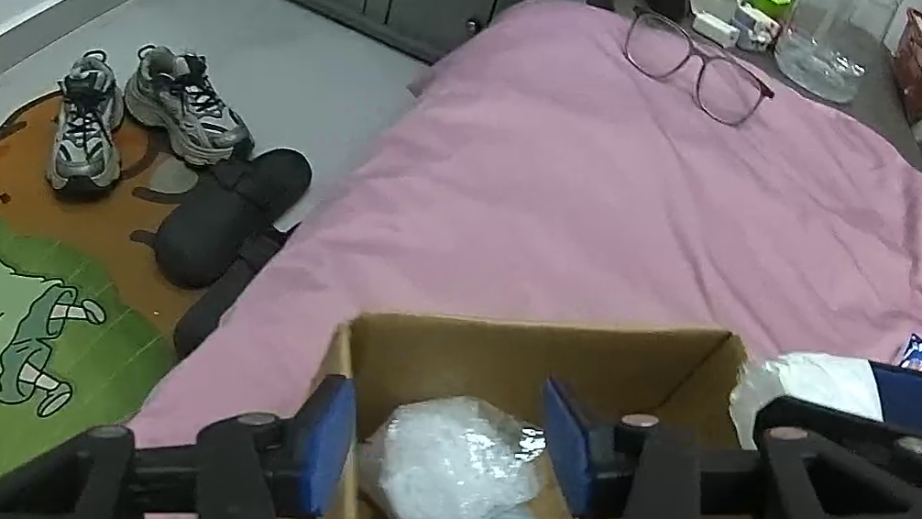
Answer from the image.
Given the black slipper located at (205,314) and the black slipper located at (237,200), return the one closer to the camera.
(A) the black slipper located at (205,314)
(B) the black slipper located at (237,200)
(A)

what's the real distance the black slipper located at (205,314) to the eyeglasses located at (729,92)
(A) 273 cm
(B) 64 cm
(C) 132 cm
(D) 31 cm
(B)

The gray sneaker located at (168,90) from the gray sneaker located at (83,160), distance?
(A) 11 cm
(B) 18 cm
(B)

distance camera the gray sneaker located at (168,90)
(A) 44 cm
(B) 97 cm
(B)

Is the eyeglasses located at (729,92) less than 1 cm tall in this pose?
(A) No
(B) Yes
(A)

